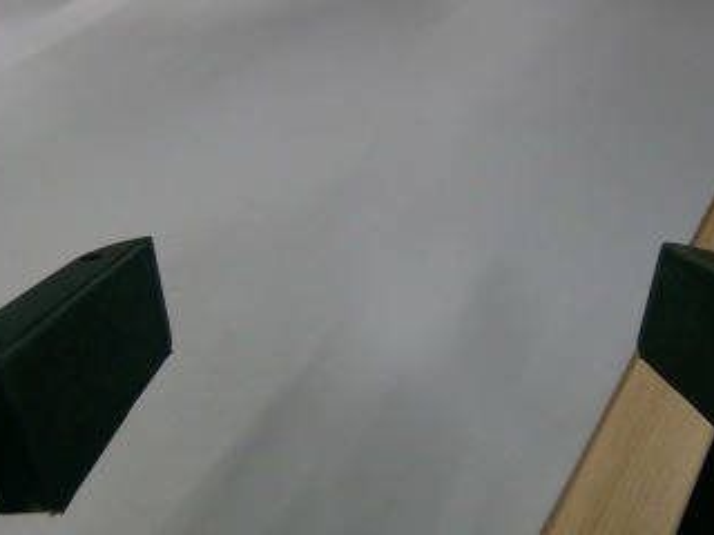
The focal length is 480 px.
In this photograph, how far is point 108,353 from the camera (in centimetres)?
7.4

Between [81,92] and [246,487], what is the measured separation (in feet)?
0.61

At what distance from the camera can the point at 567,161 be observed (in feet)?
0.63

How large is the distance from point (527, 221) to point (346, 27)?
142 millimetres

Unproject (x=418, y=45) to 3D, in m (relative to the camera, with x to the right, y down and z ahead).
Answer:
(0.030, -0.109, 0.236)

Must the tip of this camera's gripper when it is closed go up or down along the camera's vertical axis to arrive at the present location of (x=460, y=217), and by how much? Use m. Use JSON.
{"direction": "up", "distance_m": 0.025}

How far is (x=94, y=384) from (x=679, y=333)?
0.09 meters

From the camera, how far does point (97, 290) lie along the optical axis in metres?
0.07

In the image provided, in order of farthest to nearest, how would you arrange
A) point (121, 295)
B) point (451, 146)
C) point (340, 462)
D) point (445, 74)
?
point (445, 74) > point (451, 146) > point (340, 462) > point (121, 295)

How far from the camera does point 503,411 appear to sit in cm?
13.7

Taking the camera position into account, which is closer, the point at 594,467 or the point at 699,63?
the point at 594,467

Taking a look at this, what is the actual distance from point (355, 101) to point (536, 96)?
82mm

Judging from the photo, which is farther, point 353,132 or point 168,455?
point 353,132

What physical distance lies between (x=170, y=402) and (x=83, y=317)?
77 millimetres

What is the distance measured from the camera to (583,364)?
0.14m

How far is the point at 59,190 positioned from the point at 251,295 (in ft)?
0.29

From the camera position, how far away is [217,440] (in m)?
0.13

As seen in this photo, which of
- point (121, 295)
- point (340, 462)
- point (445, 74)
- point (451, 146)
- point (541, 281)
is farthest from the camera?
point (445, 74)

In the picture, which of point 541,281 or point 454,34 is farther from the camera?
point 454,34

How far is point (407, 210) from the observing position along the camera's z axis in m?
0.18

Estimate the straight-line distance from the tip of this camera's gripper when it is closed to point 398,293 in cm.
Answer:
4.7

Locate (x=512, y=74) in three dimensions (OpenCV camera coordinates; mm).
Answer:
(73, -90, 223)

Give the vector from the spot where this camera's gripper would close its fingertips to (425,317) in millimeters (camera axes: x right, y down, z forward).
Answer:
(8, 10, 42)

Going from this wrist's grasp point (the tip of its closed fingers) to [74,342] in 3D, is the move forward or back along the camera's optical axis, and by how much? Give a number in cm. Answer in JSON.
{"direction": "back", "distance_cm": 4.4}

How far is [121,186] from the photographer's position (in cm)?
18.5

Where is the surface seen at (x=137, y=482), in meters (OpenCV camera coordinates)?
(-0.058, 0.057, 0.127)

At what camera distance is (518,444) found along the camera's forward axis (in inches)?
5.20
